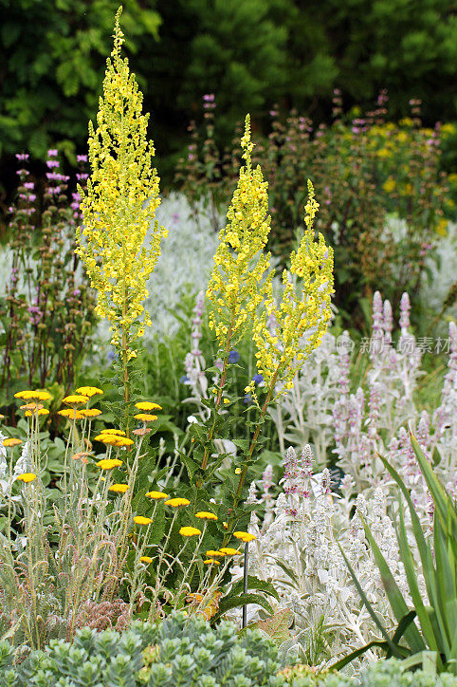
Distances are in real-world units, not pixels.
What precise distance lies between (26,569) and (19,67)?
11.7 m

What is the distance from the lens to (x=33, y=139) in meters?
15.5

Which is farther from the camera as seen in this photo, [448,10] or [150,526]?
[448,10]

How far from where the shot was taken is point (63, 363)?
6924mm

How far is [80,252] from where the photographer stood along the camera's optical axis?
4.54 metres

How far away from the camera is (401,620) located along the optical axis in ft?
12.0

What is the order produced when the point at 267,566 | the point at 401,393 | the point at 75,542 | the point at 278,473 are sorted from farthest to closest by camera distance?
the point at 401,393 > the point at 278,473 > the point at 267,566 > the point at 75,542

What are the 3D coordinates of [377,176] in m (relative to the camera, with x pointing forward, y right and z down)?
(14.40, 1.43, -1.61)

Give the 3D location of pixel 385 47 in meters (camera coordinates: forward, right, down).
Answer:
(23.54, 2.46, -4.64)

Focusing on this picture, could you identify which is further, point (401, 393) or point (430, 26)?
point (430, 26)

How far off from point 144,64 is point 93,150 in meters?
14.7

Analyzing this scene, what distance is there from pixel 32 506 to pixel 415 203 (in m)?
8.99

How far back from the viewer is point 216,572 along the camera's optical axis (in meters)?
4.77

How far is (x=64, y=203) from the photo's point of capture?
1154cm

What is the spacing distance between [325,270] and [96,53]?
1310cm

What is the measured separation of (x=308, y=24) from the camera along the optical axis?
22406 mm

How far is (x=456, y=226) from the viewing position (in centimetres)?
2018

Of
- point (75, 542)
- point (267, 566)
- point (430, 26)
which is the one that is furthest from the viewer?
point (430, 26)

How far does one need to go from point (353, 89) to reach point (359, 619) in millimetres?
19131

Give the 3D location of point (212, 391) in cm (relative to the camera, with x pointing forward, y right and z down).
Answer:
(463, -5, 15)

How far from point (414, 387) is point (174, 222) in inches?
228

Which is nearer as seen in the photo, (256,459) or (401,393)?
(256,459)

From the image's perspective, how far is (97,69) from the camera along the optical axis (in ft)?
55.4
